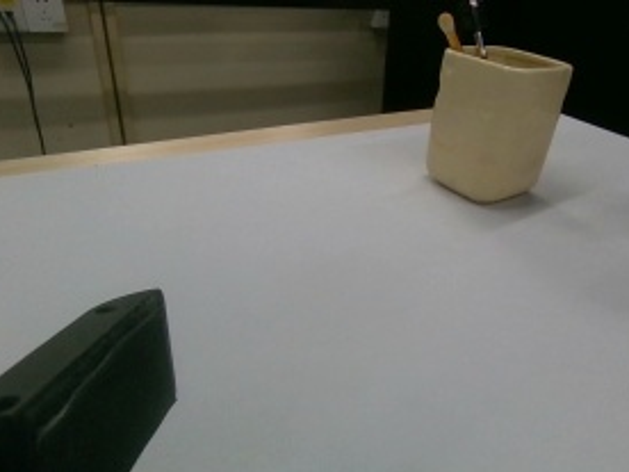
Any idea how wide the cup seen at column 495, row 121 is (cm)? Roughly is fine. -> About 10 centimeters.
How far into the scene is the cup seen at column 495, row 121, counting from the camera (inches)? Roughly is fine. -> About 15 inches.
